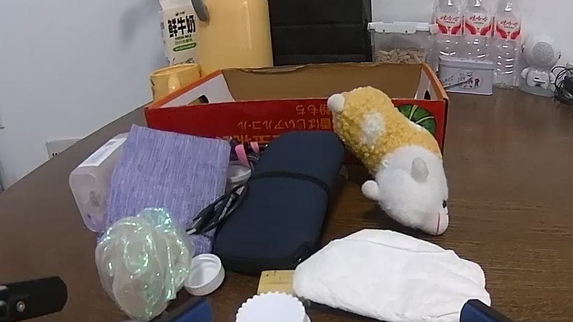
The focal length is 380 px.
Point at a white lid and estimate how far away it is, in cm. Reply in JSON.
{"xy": [273, 321], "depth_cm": 19.1}
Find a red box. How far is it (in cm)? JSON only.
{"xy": [241, 104], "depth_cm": 36.5}
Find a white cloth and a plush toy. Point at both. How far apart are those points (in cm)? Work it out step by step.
White cloth: pixel (386, 275), depth ~ 21.9 cm
Plush toy: pixel (401, 153), depth ~ 28.0 cm
Offset in the image plane ~ 8.3 cm
Depth offset = 28.0 - 21.9 = 6.1 cm
Distance = sqrt(offset in the image plane**2 + depth offset**2) = sqrt(8.3**2 + 6.1**2) = 10.3 cm
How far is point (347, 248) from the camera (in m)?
0.232
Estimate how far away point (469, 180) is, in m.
0.354
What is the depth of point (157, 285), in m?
0.195
